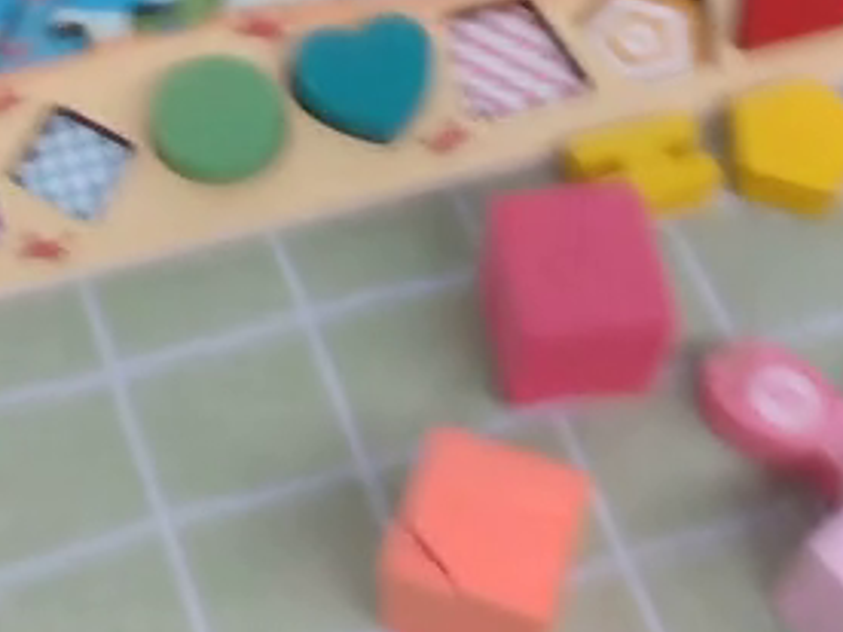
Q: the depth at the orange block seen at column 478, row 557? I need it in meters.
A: Depth: 0.379 m.
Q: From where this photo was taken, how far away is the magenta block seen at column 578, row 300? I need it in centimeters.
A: Somewhere near 42.0 cm.
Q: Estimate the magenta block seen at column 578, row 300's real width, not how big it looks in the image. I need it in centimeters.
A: About 4.3 cm across.
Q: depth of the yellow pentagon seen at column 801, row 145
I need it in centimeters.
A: 47.2 cm.
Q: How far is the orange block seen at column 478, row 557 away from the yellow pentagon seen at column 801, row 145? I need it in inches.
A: Somewhere around 6.2 in.
